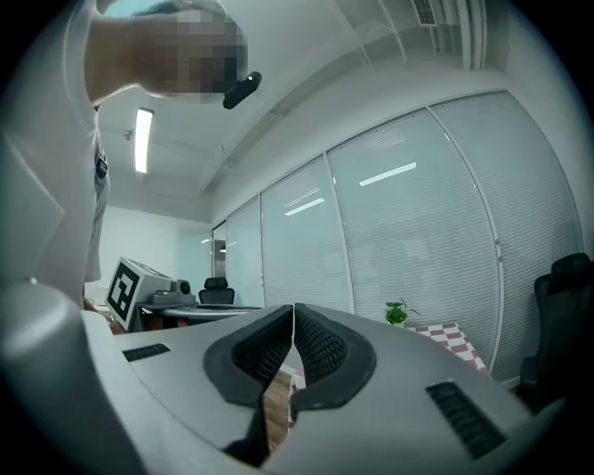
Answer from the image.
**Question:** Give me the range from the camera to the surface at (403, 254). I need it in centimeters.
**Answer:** 83.6 cm

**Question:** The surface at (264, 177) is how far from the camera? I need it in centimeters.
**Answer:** 193.9 cm

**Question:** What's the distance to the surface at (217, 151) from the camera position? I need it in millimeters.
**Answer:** 2199 mm

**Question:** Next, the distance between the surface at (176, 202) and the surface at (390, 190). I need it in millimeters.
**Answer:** 4057 mm

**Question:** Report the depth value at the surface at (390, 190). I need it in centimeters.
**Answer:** 92.7 cm

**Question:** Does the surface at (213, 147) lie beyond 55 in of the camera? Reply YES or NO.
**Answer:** YES

